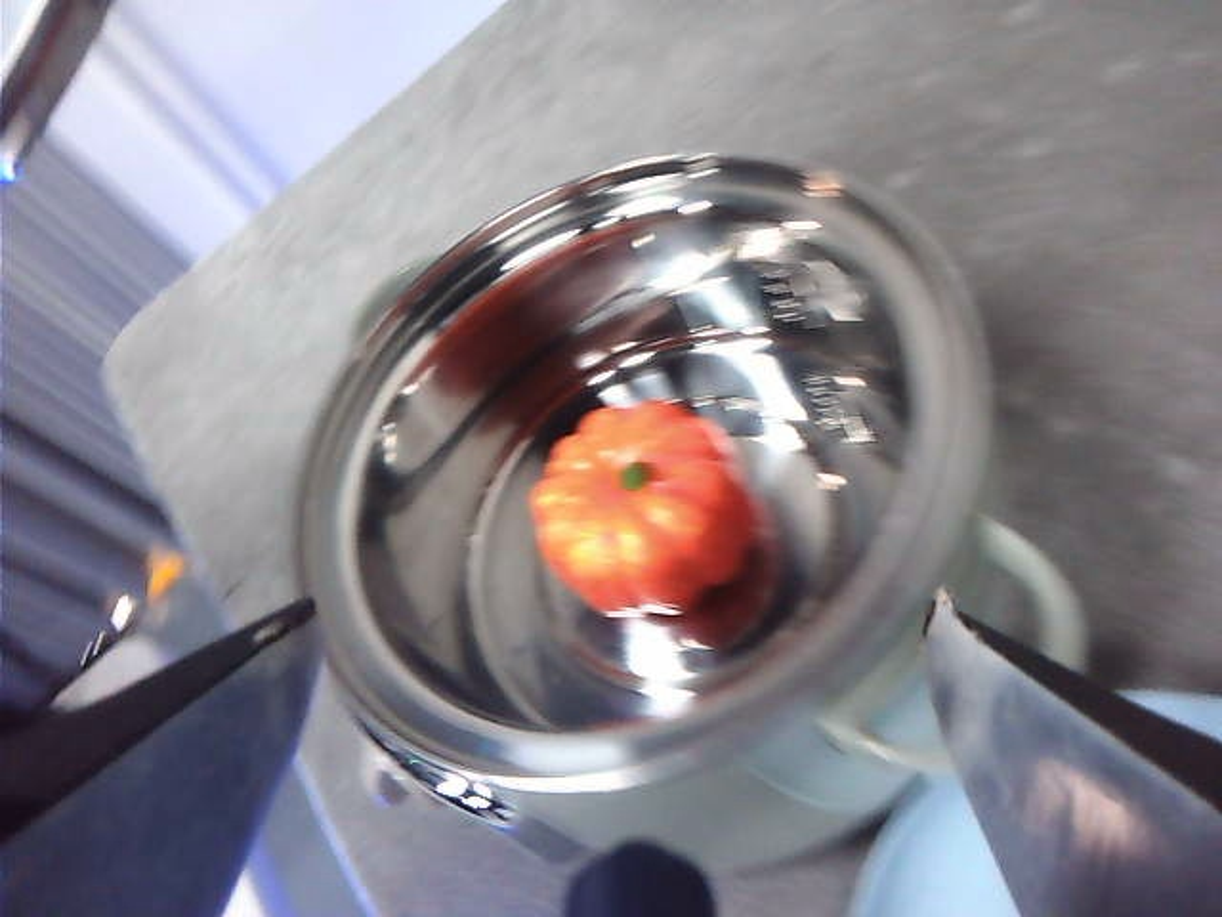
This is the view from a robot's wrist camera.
[request] Please work out how wide the pumpkin located at <640, 503> is.
[reply] 0.078 metres
[request] I'd like the distance from the camera to the pumpkin located at <640, 503>.
[reply] 0.297 metres
